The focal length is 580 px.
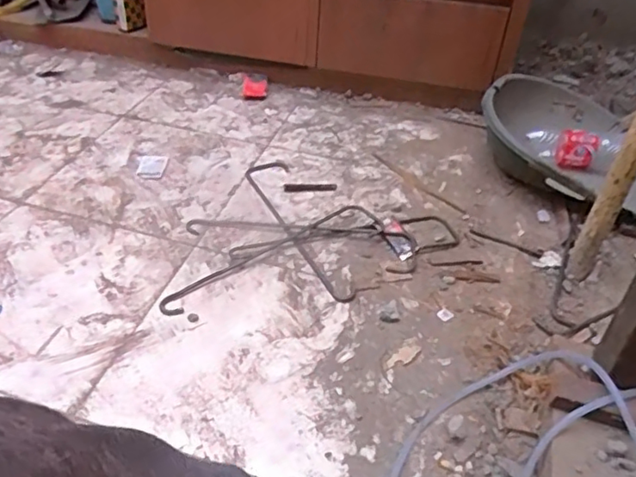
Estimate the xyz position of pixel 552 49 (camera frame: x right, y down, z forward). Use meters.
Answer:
(0.751, -0.604, 1.873)

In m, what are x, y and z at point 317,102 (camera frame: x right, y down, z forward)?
(-0.003, -0.365, 1.554)

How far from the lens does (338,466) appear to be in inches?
30.63

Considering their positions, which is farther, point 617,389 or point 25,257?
point 25,257

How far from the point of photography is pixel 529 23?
1.870 m

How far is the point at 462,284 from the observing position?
3.459 ft

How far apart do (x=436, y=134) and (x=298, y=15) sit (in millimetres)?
474

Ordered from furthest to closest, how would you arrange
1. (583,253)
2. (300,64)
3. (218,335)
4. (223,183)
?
(300,64)
(223,183)
(583,253)
(218,335)

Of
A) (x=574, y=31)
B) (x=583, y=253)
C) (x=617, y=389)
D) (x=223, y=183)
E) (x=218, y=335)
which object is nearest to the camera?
(x=617, y=389)

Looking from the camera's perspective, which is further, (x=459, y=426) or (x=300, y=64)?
(x=300, y=64)

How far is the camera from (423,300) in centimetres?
102.2

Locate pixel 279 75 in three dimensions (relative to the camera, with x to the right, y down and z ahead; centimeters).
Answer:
(-10.9, -45.5, 160.4)

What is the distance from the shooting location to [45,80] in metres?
1.618

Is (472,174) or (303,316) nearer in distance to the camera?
(303,316)

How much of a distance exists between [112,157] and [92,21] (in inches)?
26.15

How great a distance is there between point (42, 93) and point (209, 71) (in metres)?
0.462

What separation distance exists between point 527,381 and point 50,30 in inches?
66.22

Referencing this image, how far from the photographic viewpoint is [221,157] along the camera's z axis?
134.6 cm

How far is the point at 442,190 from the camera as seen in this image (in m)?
1.282

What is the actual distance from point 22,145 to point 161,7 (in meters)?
0.590

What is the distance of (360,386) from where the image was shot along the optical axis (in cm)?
87.7

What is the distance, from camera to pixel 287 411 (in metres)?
0.834

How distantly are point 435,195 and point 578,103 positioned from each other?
0.573 m
